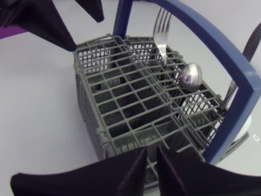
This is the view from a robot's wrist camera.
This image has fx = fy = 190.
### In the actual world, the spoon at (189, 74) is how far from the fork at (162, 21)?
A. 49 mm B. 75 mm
B.

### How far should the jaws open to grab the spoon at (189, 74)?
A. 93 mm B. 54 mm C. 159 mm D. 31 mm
D.

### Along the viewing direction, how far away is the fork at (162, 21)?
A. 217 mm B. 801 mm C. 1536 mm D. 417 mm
A.

